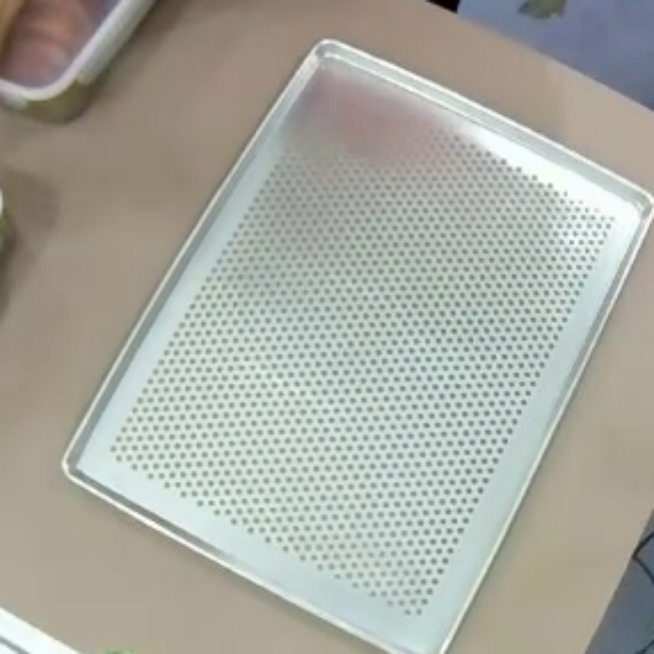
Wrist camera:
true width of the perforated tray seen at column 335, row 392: 12.2 in
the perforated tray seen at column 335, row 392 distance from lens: 23.7 in
